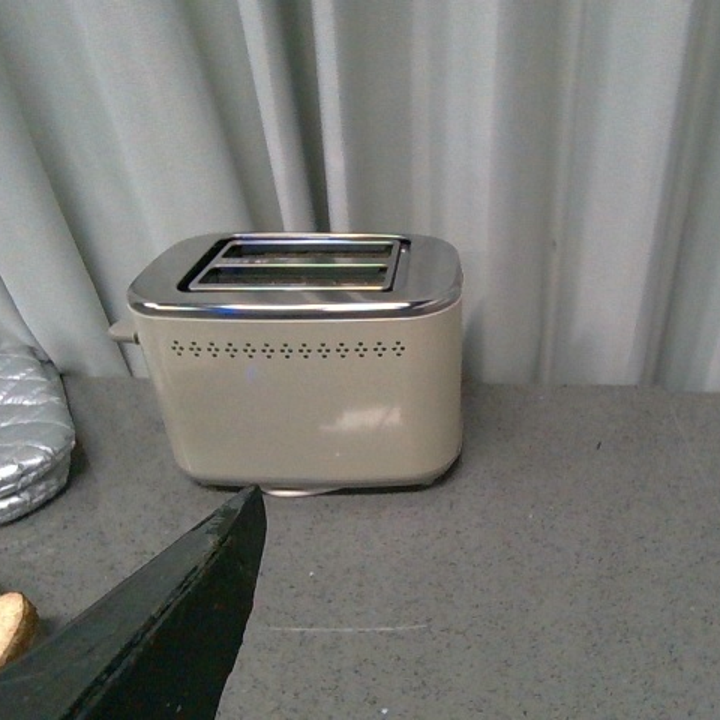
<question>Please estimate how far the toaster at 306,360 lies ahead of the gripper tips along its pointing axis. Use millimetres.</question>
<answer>297</answer>
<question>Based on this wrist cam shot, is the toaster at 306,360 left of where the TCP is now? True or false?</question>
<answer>True.</answer>
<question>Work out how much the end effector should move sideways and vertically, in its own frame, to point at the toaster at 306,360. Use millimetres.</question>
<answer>left by 111, down by 141</answer>
